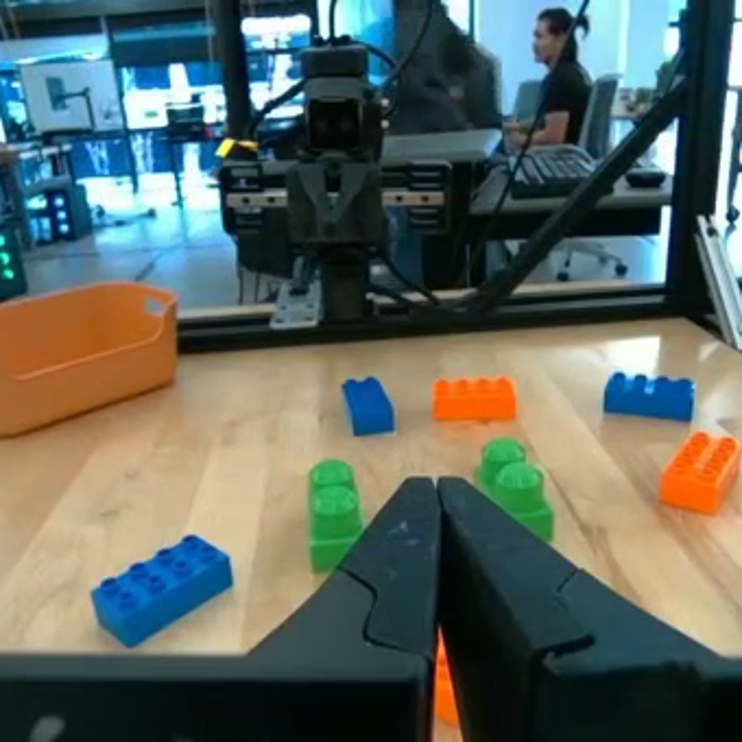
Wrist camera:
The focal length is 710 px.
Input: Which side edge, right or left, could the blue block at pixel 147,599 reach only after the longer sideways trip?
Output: Right.
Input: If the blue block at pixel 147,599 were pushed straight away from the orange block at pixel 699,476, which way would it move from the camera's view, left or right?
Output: Left.
